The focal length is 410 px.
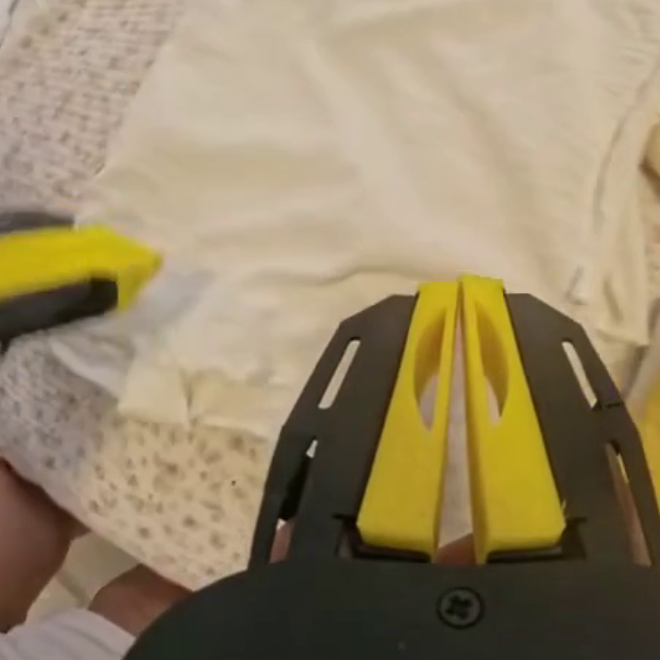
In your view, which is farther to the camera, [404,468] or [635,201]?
[635,201]

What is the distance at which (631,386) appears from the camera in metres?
0.211

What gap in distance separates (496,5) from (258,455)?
36.5cm

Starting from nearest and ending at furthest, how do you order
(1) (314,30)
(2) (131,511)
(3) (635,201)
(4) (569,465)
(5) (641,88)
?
(4) (569,465), (5) (641,88), (3) (635,201), (1) (314,30), (2) (131,511)

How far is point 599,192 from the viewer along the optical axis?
21.0 cm

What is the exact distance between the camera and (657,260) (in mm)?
202

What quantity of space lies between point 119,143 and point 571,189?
34.4 centimetres

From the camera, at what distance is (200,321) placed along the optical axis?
287 millimetres

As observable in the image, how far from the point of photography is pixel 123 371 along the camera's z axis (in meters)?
0.310

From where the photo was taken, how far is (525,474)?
63 mm

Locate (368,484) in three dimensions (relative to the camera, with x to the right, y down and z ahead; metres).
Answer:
(0.006, 0.027, 0.070)

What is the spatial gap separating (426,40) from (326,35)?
7.4 cm

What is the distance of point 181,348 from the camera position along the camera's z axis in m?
0.293

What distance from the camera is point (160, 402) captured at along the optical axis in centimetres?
30.1

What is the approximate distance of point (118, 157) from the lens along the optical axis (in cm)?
30.2

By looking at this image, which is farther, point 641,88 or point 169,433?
point 169,433

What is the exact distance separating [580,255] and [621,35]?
0.497ft

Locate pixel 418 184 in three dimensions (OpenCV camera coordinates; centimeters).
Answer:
(5.2, -9.1, 24.1)

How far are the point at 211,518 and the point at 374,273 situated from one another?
0.216 metres

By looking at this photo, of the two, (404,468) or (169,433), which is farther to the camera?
(169,433)

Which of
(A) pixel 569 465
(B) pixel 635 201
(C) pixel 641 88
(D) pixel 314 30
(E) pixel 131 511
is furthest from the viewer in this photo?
(E) pixel 131 511

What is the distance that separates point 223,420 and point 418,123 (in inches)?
9.37

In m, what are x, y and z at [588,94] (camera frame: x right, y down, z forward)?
(0.165, -0.160, 0.206)
